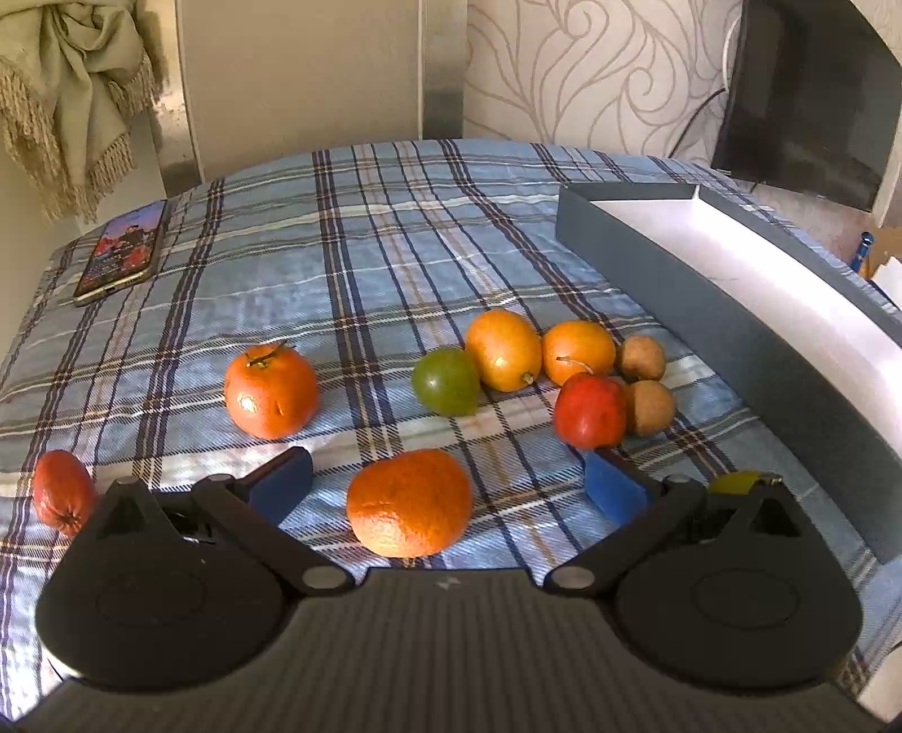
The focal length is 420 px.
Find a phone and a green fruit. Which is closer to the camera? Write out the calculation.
Phone: at (120, 254), depth: about 26.9 cm
Green fruit: at (445, 381), depth: about 16.6 cm
Compare the depths: 16.6 < 26.9
Closer to the camera: green fruit
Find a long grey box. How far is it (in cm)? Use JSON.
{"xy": [733, 316], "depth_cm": 16.9}
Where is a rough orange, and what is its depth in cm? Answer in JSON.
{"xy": [409, 502], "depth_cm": 11.5}
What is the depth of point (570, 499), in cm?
14.3
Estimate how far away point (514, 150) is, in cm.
41.2
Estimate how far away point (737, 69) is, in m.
0.445
